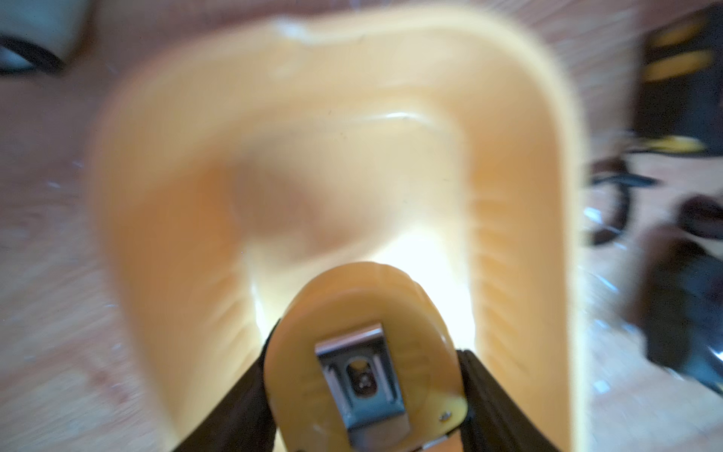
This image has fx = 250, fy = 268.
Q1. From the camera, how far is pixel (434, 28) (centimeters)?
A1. 8.1

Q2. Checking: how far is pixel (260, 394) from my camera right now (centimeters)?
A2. 7.6

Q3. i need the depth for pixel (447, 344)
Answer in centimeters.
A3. 7.2

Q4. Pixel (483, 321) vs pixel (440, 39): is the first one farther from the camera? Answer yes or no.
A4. yes

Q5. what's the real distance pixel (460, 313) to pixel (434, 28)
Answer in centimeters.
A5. 15.0

